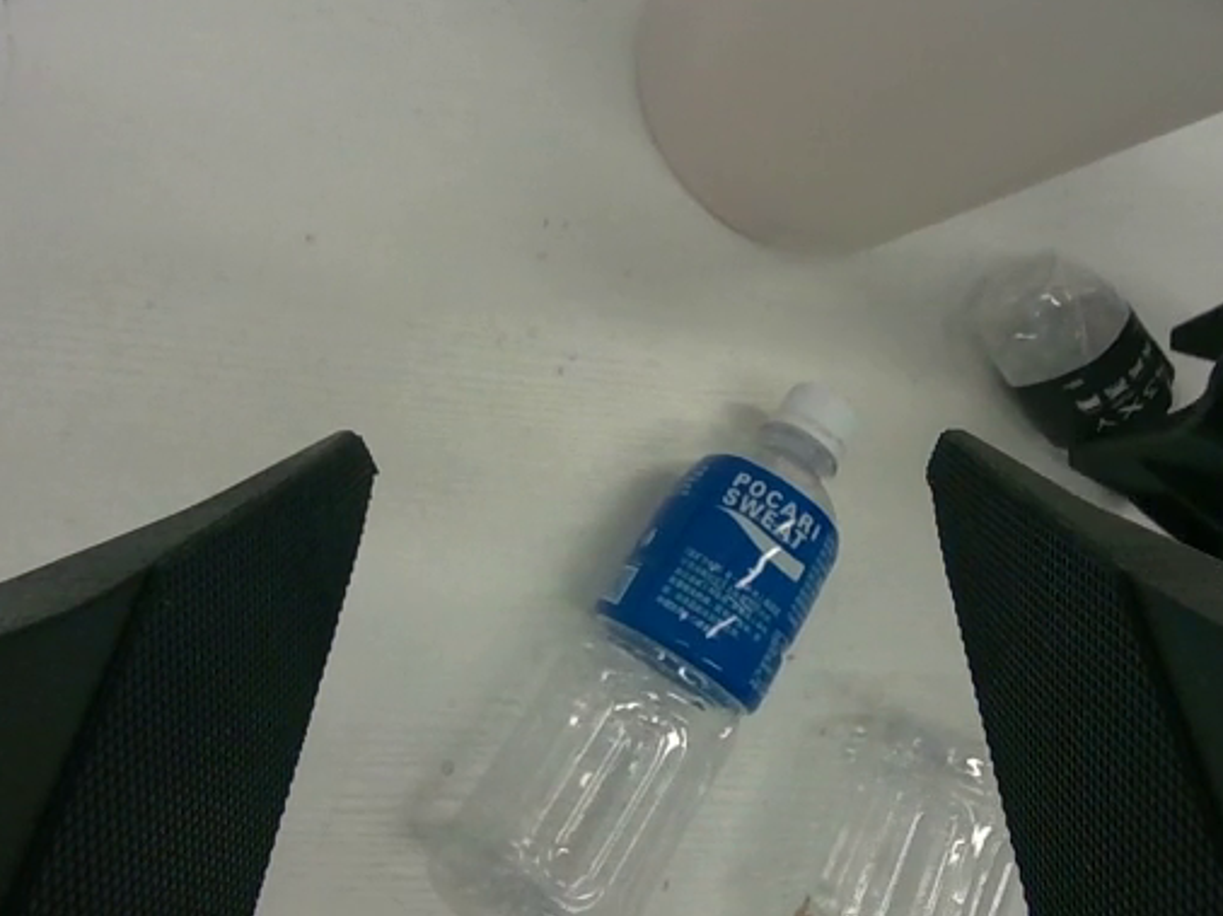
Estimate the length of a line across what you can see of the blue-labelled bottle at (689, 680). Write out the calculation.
Actual size ≈ 6.3 cm
Edges: (597, 624), (744, 714)
Size in the image = √((744 − 597)² + (714 − 624)²) = 172 px
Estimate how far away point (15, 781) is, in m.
0.072
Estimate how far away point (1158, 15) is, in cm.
20.5
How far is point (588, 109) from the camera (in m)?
0.383
